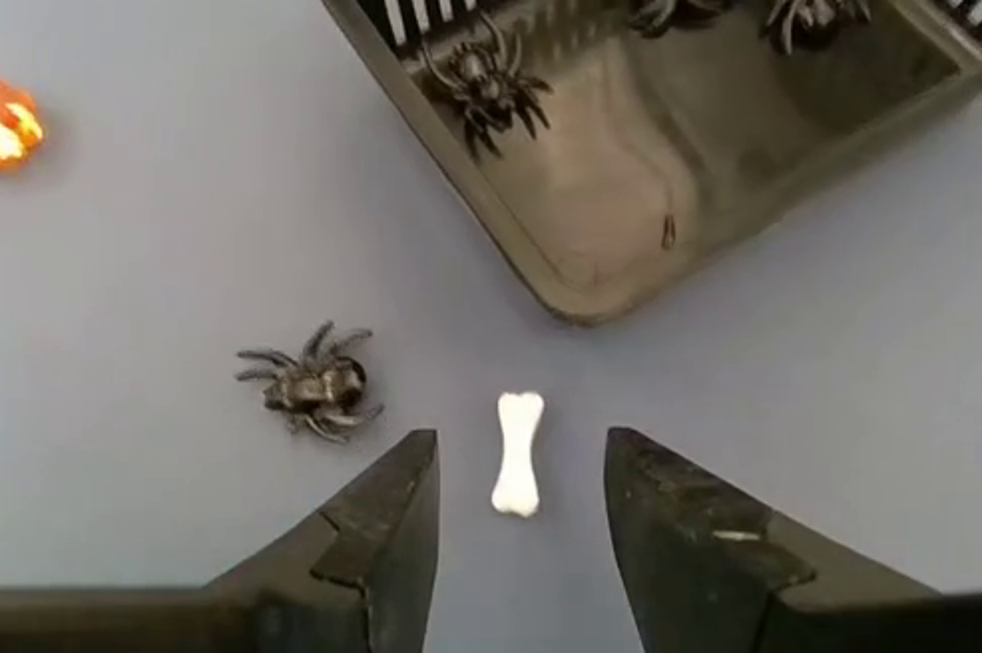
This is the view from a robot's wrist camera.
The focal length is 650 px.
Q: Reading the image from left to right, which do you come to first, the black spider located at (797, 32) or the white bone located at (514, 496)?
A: The white bone
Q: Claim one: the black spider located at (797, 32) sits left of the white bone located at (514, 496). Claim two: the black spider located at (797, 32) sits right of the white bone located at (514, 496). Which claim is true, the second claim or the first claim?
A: The second claim
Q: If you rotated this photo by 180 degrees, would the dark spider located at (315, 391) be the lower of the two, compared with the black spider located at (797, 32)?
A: No
